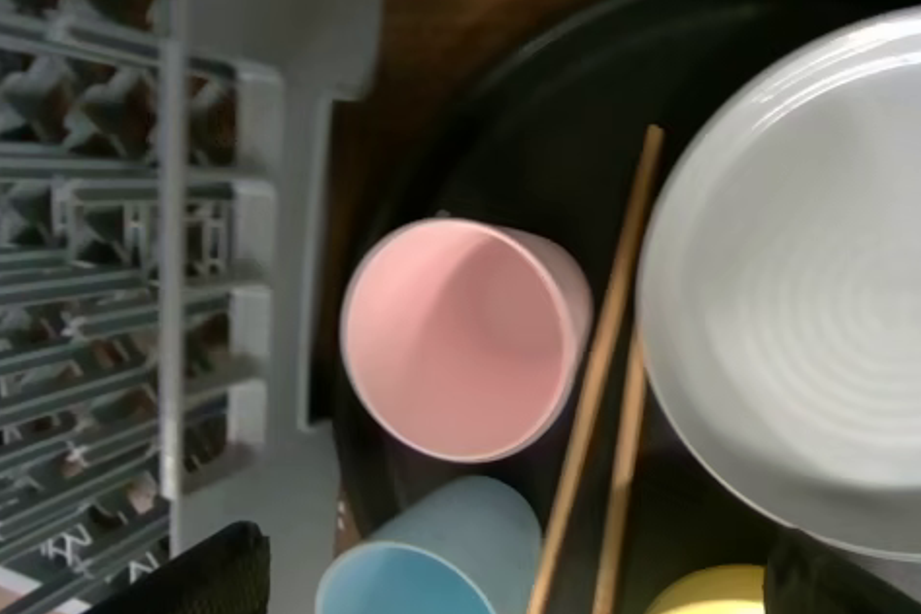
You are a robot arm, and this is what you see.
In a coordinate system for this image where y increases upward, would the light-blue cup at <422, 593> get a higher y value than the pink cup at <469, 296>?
no
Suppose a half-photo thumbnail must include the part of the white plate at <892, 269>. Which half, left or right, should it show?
right
